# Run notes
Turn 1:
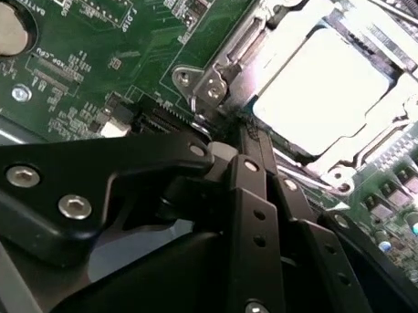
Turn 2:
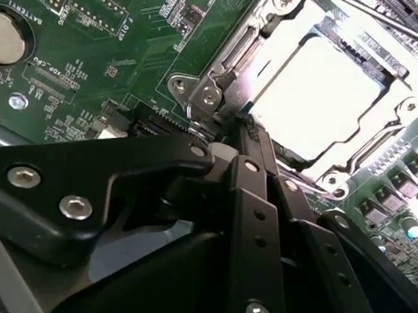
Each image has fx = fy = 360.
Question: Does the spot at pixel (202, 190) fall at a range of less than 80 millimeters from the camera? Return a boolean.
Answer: false

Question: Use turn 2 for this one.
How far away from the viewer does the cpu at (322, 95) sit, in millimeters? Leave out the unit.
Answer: 144

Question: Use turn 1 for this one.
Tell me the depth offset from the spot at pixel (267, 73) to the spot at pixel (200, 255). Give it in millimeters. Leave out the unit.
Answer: -58

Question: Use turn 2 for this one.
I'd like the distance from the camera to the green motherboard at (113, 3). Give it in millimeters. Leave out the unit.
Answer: 137

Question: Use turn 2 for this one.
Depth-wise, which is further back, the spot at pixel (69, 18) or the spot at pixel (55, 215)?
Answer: spot at pixel (69, 18)

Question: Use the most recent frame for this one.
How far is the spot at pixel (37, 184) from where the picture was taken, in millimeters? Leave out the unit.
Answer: 77

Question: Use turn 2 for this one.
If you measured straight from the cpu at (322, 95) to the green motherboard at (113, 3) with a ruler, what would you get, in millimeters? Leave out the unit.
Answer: 88

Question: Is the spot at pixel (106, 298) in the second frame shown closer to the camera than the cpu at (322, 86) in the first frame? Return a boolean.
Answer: true

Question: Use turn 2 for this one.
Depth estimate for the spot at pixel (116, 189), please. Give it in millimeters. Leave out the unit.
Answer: 90

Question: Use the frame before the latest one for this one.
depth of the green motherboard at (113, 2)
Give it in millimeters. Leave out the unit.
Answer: 136

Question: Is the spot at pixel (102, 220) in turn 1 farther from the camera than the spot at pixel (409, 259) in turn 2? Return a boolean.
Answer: false

